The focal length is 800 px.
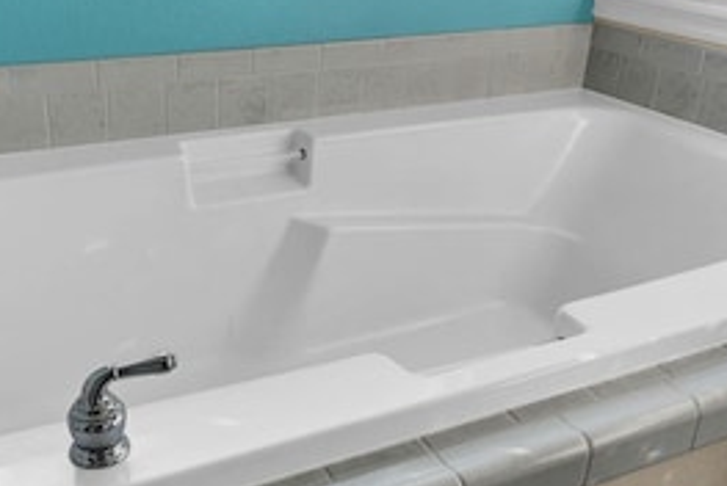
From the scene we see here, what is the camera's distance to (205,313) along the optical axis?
1509 mm

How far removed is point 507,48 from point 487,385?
116 cm

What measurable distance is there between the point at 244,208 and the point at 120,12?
1.39 ft

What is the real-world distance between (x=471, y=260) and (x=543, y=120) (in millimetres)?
360

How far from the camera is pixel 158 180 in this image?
1402mm

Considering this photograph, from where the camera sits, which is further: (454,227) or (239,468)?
(454,227)

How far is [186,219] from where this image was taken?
1440mm

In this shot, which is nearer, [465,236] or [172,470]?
[172,470]

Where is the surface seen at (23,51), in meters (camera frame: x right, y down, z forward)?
(-0.59, -0.33, 1.31)

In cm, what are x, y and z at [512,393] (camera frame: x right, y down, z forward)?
(16, 16, 89)

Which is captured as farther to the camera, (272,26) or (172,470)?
(272,26)

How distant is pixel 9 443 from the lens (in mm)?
737

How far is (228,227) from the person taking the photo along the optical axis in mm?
1484

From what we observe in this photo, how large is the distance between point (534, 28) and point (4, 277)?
50.4 inches

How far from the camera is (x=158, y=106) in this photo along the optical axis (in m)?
1.46

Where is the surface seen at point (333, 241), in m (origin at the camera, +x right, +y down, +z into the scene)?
(-0.07, -0.01, 1.57)

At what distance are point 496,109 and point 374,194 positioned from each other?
39 cm

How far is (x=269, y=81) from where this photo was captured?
156cm

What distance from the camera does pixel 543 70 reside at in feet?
6.34

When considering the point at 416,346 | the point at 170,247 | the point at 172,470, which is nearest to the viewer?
the point at 172,470

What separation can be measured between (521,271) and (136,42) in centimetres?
97

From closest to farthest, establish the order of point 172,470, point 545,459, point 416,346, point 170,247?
point 172,470 → point 545,459 → point 170,247 → point 416,346

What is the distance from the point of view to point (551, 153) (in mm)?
1849
